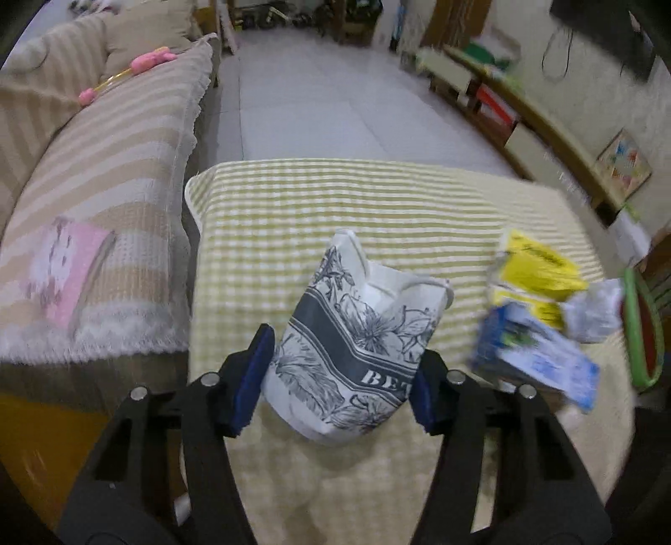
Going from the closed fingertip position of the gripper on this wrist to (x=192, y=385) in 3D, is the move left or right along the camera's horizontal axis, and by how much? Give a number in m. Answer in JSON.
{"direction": "left", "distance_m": 0.047}

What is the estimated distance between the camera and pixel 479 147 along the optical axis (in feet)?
3.989

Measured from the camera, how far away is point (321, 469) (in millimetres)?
120

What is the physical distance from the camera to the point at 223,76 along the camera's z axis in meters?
1.372

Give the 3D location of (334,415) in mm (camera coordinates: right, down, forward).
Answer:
(0, 55, 82)

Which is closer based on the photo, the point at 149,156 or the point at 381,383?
the point at 381,383

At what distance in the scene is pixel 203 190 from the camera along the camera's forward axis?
0.825 feet

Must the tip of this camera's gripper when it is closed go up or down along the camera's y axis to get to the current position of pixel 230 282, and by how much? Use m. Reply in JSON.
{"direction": "up", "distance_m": 0.022}

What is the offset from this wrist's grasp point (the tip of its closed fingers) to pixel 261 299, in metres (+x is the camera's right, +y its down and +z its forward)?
(-0.050, -0.010, 0.040)

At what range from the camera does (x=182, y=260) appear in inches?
12.64

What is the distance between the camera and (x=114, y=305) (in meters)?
0.201

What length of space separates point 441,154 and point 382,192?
42.43 inches

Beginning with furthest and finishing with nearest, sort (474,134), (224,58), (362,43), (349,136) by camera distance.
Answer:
(362,43) → (224,58) → (474,134) → (349,136)

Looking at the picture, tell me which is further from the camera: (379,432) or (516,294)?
(516,294)

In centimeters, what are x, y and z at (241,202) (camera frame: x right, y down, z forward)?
(-8.0, -5.3, 21.0)

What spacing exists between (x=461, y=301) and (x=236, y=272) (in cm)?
17.6

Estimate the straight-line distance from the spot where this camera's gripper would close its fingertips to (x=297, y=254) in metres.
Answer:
0.079

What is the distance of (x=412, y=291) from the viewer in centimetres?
10.2

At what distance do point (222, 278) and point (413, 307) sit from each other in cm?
13.5

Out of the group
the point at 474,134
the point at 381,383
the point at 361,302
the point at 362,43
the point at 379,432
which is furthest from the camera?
the point at 362,43

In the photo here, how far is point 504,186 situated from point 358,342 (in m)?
0.320

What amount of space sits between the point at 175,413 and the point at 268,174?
218 mm

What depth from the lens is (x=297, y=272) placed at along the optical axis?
0.607ft

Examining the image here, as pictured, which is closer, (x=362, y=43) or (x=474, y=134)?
(x=474, y=134)

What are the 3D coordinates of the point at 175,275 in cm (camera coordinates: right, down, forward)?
(-21.0, 1.6, 29.5)

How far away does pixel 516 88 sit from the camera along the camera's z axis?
0.964m

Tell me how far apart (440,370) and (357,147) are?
3.519ft
